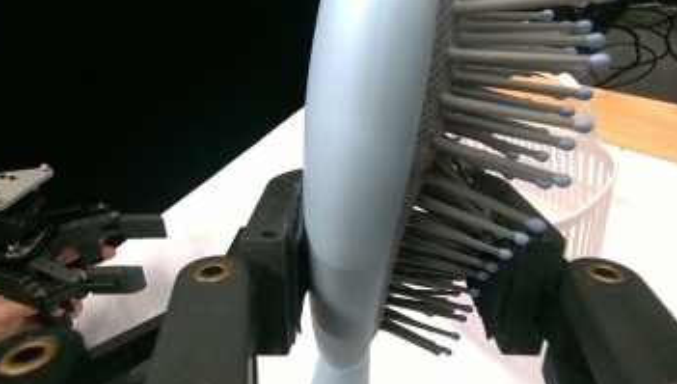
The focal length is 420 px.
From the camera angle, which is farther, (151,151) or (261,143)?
(151,151)

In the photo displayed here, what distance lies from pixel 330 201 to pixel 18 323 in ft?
1.308

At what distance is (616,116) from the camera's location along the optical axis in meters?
0.417

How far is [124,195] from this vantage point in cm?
111.5

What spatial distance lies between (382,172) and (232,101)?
4.017 feet

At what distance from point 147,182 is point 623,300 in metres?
1.217

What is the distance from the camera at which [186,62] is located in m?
1.097

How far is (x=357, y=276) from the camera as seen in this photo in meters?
0.075

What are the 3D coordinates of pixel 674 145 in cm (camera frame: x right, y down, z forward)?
(30.7, -4.2, 37.1)

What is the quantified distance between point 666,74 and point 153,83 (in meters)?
1.552

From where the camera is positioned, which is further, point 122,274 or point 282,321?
point 122,274

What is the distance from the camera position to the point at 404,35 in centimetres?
5.5

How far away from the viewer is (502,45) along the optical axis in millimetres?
73

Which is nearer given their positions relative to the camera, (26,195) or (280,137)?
(26,195)

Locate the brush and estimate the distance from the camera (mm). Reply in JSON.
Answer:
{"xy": [367, 155], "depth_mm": 61}

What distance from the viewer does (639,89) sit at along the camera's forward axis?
51.53 inches

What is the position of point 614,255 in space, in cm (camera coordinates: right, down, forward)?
(20.4, 4.7, 30.2)

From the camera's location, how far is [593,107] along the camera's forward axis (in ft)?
1.430
